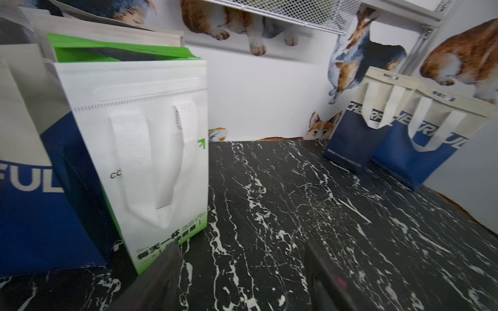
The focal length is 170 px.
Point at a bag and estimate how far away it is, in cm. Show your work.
Pixel: (145, 150)
Endpoints: (90, 155), (206, 111)
Apparent span = sqrt((206 - 90)**2 + (155 - 111)**2) = 124 px
Real span ~ 11.6 cm
Distance = focal length * real span / apparent span = 170 * 11.6 / 124 = 15.9 cm
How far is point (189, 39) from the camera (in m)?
0.411
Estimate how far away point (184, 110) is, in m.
0.184
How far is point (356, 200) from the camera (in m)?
0.458
